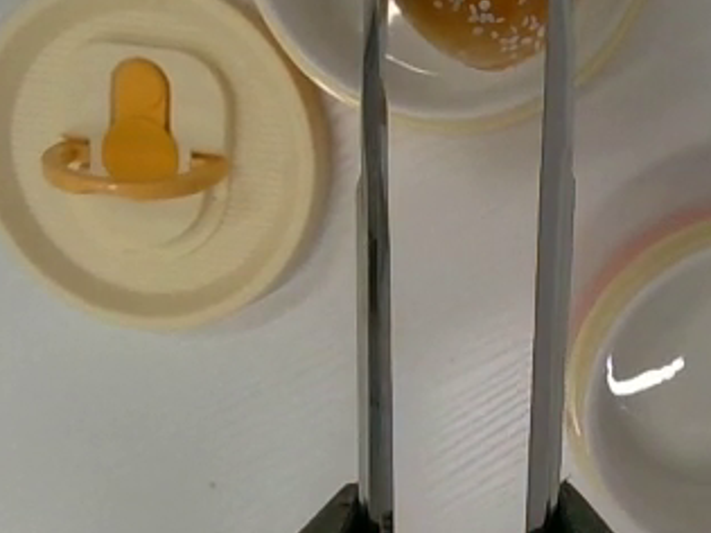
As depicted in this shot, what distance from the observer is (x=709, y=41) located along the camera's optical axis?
282 millimetres

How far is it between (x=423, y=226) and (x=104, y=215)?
0.10m

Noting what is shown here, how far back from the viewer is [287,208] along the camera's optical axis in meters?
0.30

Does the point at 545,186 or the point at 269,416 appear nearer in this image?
the point at 545,186

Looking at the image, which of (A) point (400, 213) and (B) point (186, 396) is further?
(B) point (186, 396)

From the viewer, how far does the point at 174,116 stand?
29.8 centimetres

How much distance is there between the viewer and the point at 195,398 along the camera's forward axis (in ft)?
1.09

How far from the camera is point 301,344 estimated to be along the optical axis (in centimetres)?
32.3

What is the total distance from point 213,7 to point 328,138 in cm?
5.2

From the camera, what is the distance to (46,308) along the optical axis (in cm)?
33.5

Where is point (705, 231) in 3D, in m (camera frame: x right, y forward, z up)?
(0.102, 0.252, 0.011)

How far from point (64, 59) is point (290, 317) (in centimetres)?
10.8

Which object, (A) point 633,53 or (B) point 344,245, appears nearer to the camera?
(A) point 633,53

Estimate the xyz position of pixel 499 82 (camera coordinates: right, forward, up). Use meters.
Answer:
(0.044, 0.272, 0.055)

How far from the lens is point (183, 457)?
0.34 meters

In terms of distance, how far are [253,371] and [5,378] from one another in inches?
3.66

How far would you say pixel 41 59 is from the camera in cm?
30.3

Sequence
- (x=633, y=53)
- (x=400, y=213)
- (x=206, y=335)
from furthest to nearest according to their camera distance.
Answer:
(x=206, y=335), (x=400, y=213), (x=633, y=53)

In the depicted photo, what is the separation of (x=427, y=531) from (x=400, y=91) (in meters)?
0.16

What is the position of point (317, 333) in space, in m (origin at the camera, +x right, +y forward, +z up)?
(-0.013, 0.321, -0.024)

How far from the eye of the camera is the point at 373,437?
325 mm

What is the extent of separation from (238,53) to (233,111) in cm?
1.8

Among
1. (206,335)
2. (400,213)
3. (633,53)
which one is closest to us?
(633,53)
